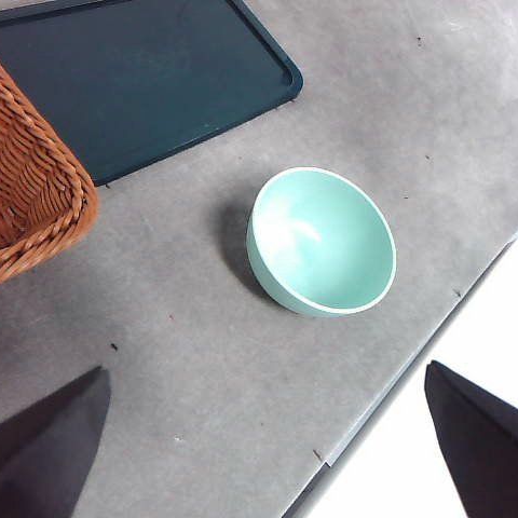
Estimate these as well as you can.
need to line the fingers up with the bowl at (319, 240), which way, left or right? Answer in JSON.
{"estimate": "right"}
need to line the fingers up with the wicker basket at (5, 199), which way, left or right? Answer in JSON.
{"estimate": "left"}
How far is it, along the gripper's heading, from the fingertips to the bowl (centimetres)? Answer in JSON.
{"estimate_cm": 29.7}
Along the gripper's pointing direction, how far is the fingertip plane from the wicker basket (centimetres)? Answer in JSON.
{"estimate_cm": 20.8}
